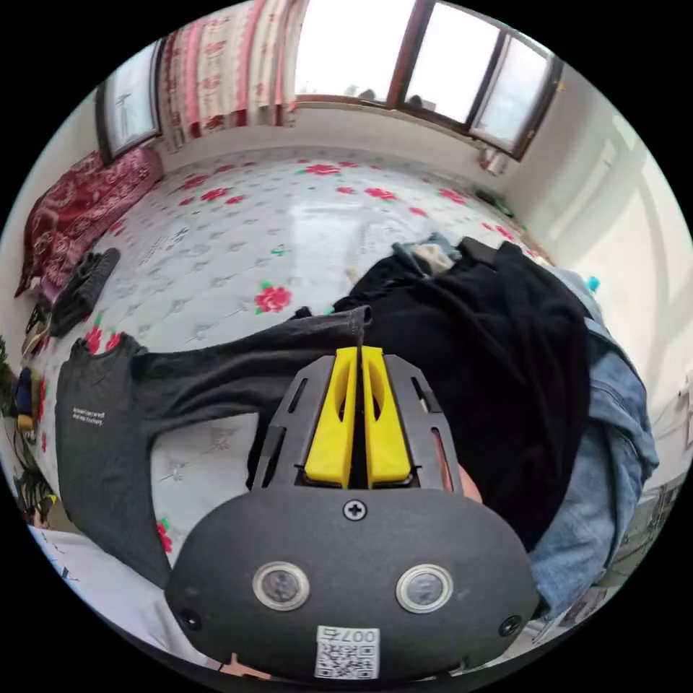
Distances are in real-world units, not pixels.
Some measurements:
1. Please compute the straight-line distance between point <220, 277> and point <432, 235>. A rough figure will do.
It's about 77 cm.
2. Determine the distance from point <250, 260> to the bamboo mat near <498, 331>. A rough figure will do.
I can't spot any bamboo mat.
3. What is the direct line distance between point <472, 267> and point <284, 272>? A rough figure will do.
That's roughly 52 cm.
